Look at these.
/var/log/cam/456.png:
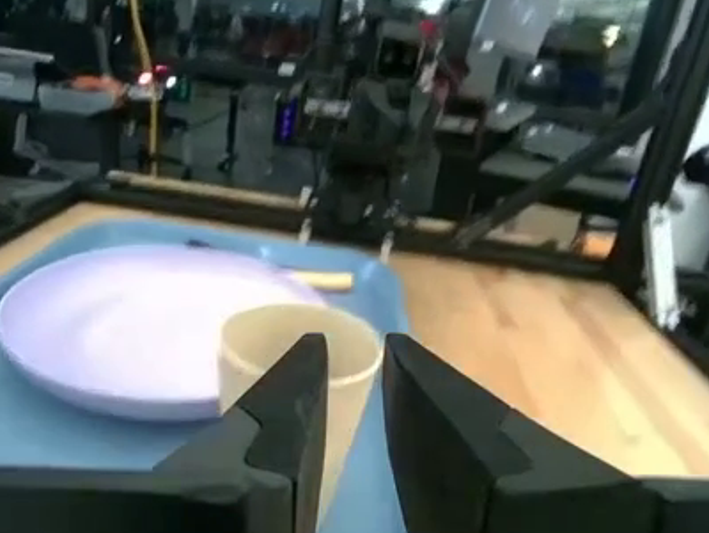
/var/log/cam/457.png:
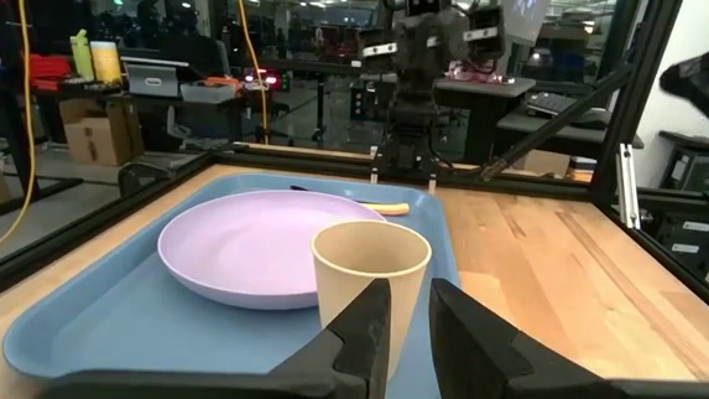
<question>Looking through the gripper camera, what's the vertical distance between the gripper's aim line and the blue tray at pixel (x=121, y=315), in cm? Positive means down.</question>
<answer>14</answer>
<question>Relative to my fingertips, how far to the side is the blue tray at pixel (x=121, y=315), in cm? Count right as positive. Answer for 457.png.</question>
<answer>-24</answer>
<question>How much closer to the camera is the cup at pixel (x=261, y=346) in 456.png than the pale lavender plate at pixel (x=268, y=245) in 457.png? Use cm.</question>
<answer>18</answer>
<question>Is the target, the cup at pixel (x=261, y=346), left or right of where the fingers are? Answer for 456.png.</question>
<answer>left</answer>
